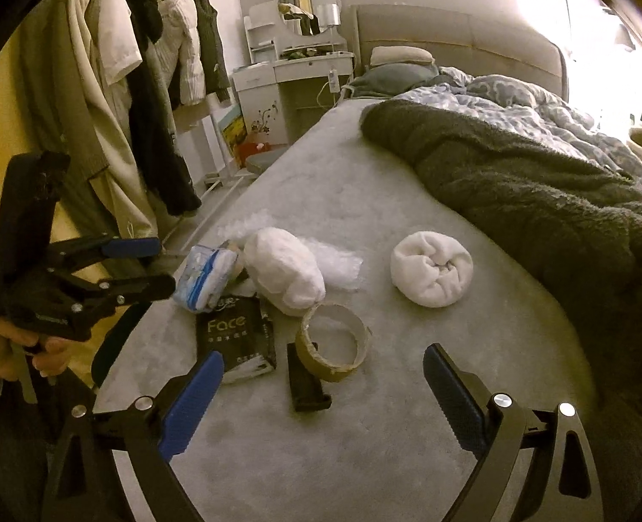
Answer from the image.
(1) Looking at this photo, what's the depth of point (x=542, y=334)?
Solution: Maybe 0.148 meters.
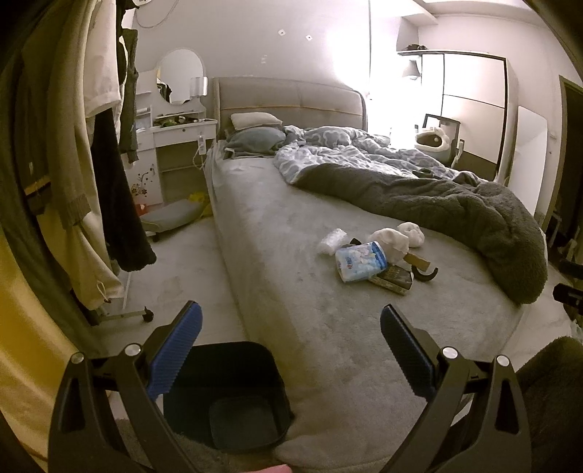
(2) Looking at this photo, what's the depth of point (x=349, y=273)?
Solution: Maybe 0.327 meters.
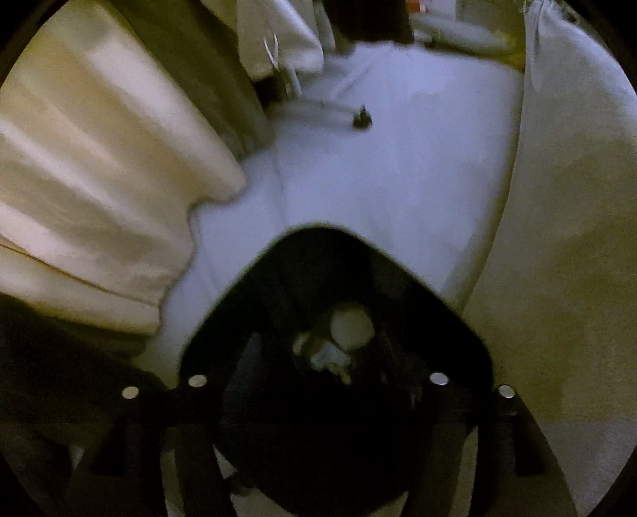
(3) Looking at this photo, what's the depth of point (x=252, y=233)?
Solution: Maybe 0.544 meters.
